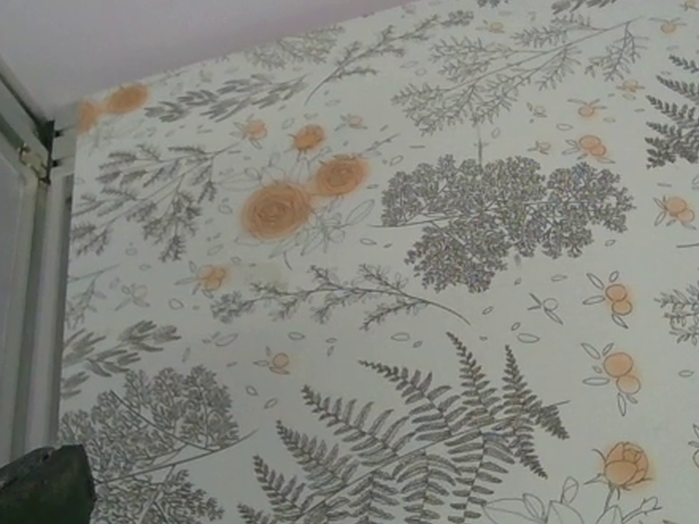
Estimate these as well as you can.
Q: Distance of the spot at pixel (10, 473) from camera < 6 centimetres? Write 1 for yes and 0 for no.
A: 0
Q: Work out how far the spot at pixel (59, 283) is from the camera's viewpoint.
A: About 40.2 centimetres
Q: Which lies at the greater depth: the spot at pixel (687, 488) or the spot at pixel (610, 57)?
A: The spot at pixel (610, 57)
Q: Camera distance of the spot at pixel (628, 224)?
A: About 33.5 centimetres
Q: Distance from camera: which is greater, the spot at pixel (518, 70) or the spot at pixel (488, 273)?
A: The spot at pixel (518, 70)
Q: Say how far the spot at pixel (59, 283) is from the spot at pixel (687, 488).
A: About 33.6 centimetres
